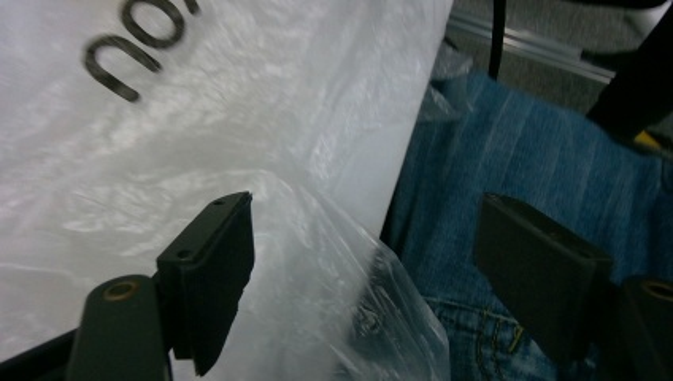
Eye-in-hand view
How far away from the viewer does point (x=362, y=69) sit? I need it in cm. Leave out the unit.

18.4

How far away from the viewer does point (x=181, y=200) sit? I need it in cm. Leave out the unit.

15.1

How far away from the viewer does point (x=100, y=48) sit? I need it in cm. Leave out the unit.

17.6

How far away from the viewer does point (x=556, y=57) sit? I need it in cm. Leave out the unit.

87.7

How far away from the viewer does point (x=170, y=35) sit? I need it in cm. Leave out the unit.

18.2

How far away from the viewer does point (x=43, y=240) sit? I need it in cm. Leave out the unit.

14.1

